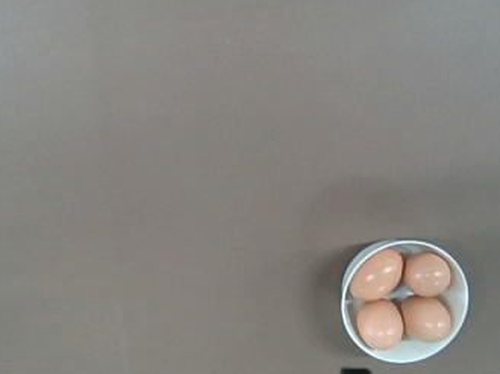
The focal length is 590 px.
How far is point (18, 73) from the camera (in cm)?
54.3
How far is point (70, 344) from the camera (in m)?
0.584
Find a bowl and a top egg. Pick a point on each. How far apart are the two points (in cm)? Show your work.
Bowl: pixel (411, 350), depth ≈ 54.7 cm
Top egg: pixel (378, 277), depth ≈ 53.5 cm
Difference in the image plane ≈ 7.9 cm
Depth difference = 54.7 - 53.5 = 1.2 cm
Straight-line distance = √(difference in the image plane² + depth difference²) = √(7.9² + 1.2²) = 8.0 cm
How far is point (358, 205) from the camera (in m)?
0.568
